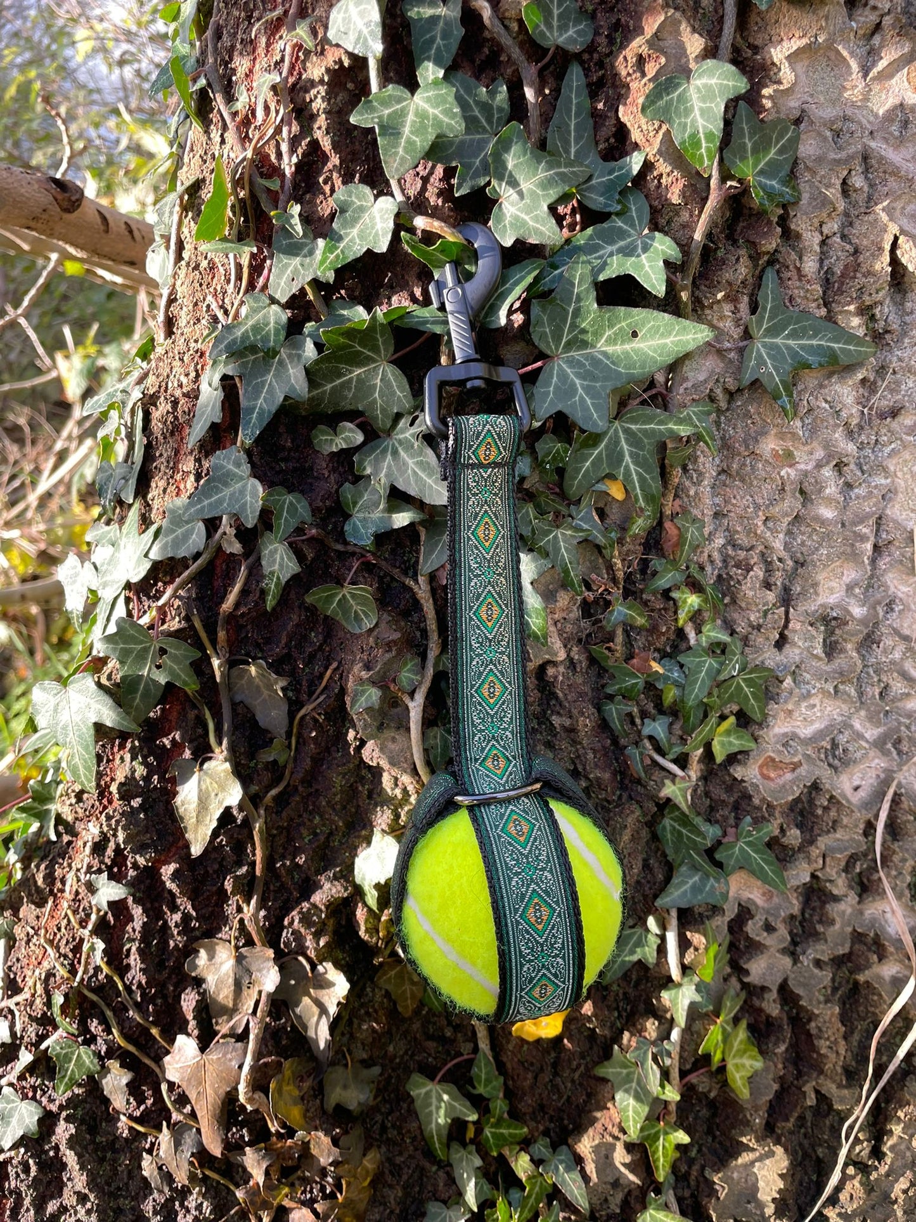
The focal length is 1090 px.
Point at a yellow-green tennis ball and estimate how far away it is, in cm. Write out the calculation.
Pixel: (466, 908)
Edges: (399, 933), (620, 871)
Size in the image = √((620 - 399)² + (933 - 871)²) = 230 px
Real size ≈ 6.4 cm
Distance from the camera = focal length × real size / size in the image = 1090 × 6.4 / 230 = 30.3 cm
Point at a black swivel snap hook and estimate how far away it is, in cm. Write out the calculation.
Pixel: (463, 329)
Edges: (444, 436), (473, 221)
Size in the image = √((473 - 444)² + (436 - 221)²) = 217 px
Real size ≈ 6.6 cm
Distance from the camera = focal length × real size / size in the image = 1090 × 6.6 / 217 = 33.2 cm
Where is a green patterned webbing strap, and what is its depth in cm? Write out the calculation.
Pixel: (506, 732)
Edges: (466, 419), (540, 1016)
Size in the image = √((540 - 466)² + (1016 - 419)²) = 602 px
Real size ≈ 17.7 cm
Distance from the camera = focal length × real size / size in the image = 1090 × 17.7 / 602 = 32.0 cm
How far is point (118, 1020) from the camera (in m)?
0.372
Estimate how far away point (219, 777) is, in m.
0.360
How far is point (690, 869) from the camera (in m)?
0.372
